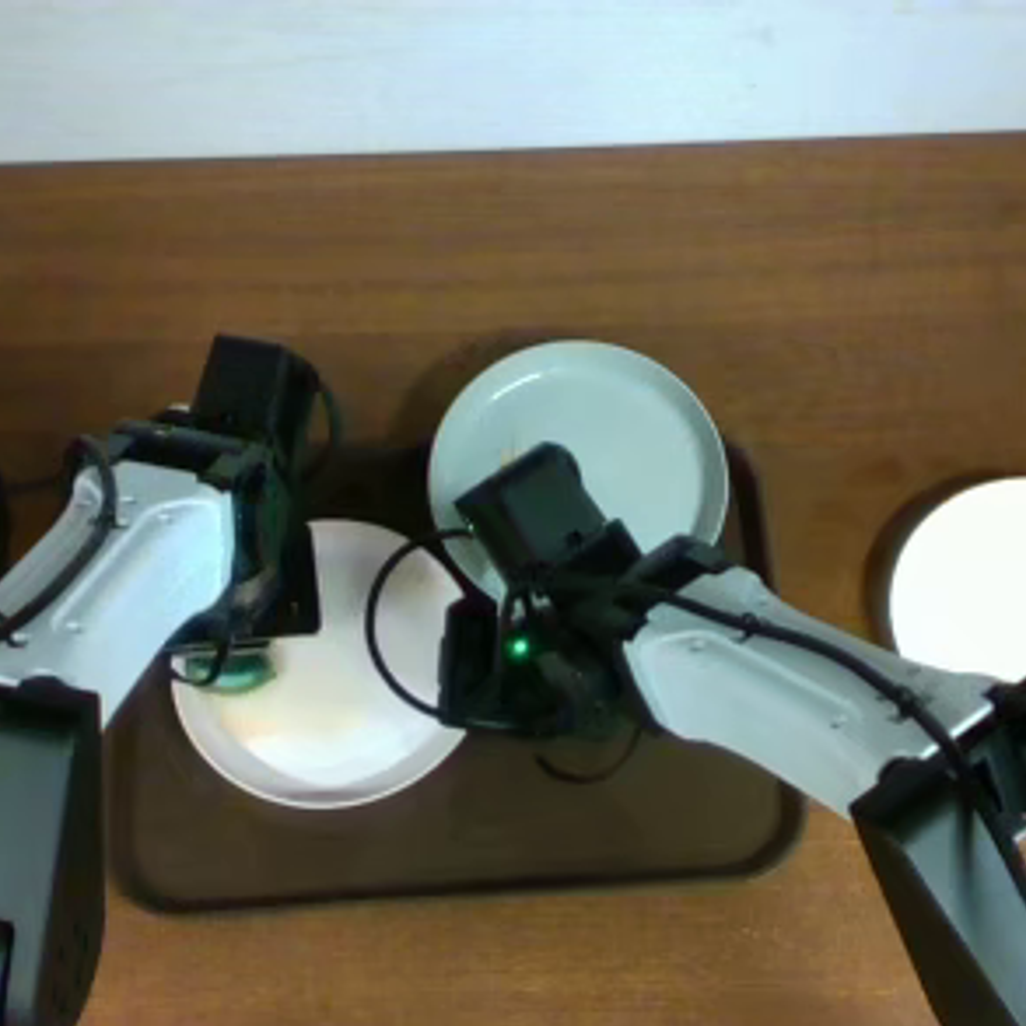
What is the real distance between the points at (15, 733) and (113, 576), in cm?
10.6
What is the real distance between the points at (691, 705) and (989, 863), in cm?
18.1
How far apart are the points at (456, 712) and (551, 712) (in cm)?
5.0
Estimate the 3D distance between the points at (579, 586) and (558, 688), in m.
0.077
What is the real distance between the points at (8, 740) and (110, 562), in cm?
11.8
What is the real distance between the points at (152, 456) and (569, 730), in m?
0.290
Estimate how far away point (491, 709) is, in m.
0.848
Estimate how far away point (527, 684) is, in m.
0.826
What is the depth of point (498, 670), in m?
0.852
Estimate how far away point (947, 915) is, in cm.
49.4
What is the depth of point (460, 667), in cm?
84.6
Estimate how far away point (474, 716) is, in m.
0.843
